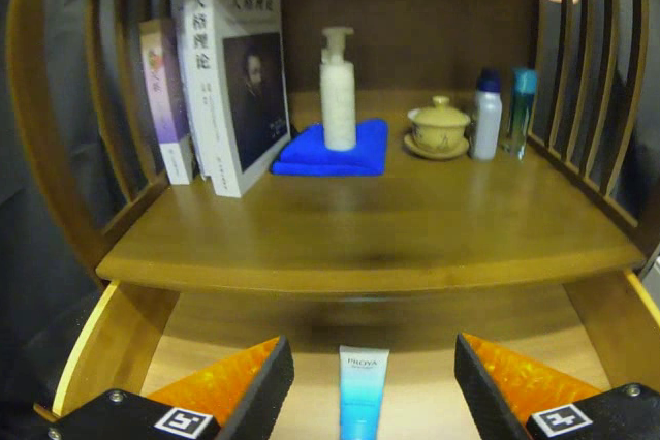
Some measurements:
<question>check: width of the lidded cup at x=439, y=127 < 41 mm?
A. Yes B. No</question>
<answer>B. No</answer>
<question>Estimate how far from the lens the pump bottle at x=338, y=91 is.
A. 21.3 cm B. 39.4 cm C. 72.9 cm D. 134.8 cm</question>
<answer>B. 39.4 cm</answer>
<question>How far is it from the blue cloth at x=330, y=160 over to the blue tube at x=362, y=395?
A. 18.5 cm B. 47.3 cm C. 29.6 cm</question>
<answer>C. 29.6 cm</answer>
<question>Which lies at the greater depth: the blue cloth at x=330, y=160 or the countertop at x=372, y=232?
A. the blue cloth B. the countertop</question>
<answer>A. the blue cloth</answer>
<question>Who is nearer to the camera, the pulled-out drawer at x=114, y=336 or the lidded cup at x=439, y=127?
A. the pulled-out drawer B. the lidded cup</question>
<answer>A. the pulled-out drawer</answer>
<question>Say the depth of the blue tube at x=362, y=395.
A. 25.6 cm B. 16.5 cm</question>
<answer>A. 25.6 cm</answer>
